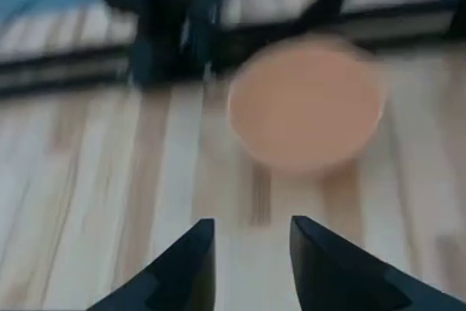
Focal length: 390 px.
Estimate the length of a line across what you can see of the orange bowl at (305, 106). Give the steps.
Actual span ≈ 14.7 cm
Edge pixels: (227, 109), (384, 102)
Span in pixels = sqrt((384 - 227)^2 + (109 - 102)^2) = 157 px
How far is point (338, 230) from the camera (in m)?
0.378
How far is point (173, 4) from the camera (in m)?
0.443
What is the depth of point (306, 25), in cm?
46.2
